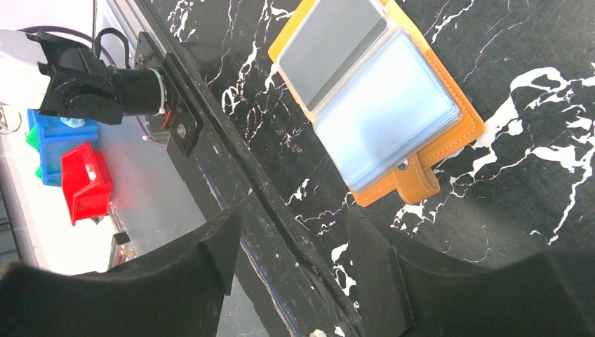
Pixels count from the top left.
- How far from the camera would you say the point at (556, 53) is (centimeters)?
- From the lens, the point at (556, 53) is about 14.3 centimeters away.
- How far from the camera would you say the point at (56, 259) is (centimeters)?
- From the lens, the point at (56, 259) is about 192.5 centimeters away.
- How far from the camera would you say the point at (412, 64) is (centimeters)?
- From the lens, the point at (412, 64) is about 17.6 centimeters away.
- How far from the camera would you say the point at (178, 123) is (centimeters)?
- From the lens, the point at (178, 123) is about 41.9 centimeters away.
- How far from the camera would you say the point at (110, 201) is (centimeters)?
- From the lens, the point at (110, 201) is about 77.7 centimeters away.
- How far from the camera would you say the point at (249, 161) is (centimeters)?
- From the lens, the point at (249, 161) is about 33.5 centimeters away.
